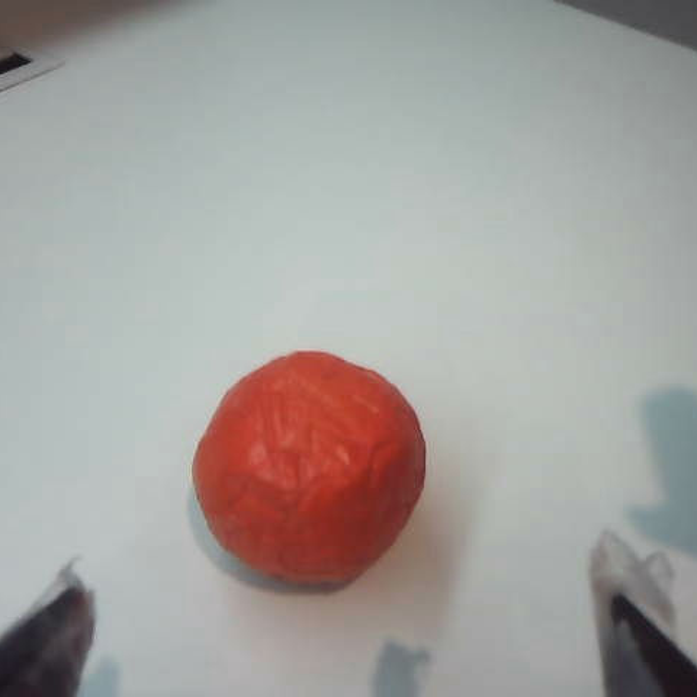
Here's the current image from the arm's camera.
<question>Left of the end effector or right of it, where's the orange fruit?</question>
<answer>Left.</answer>
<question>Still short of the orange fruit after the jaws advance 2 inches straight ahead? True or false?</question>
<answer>True.</answer>
